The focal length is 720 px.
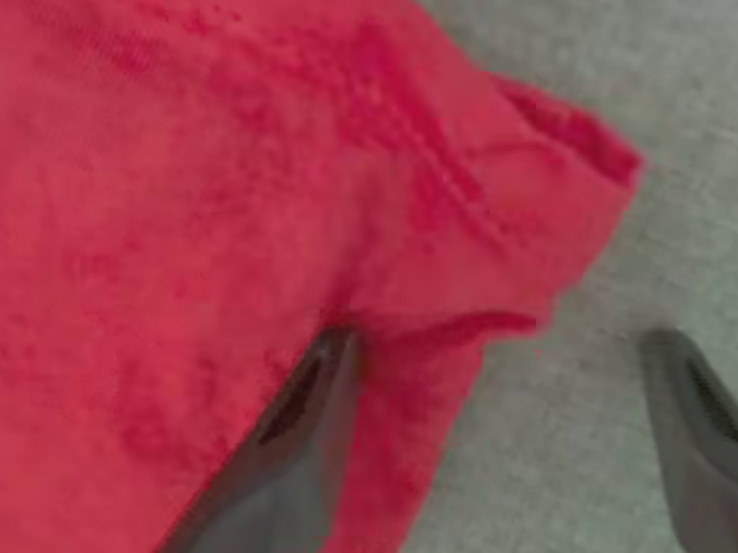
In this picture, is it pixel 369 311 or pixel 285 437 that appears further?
pixel 369 311

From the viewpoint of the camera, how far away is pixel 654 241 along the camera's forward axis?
0.110 meters

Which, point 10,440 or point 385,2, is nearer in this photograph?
point 385,2

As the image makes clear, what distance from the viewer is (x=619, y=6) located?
10.2 cm

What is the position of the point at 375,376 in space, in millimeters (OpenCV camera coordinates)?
(1, 15, 111)

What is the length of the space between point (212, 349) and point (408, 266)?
0.032 metres

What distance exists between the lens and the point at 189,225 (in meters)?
0.107

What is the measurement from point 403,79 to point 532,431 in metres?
0.062

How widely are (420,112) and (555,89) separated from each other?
22 mm

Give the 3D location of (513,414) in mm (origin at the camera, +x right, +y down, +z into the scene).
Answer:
(24, 23, 118)

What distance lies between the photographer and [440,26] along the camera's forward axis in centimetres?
9.9

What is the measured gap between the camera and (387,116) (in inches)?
3.93

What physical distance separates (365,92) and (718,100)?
0.054 meters

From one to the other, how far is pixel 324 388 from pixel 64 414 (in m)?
0.048

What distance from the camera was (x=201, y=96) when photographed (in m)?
0.103

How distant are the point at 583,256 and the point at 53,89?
7.8cm

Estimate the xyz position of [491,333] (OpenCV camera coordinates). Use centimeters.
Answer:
(1.9, 0.9, 10.8)

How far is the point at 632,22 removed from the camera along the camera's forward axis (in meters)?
0.102

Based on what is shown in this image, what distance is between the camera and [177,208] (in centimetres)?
10.7

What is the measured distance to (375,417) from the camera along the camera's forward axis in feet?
0.370

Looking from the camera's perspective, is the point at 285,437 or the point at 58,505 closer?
the point at 285,437
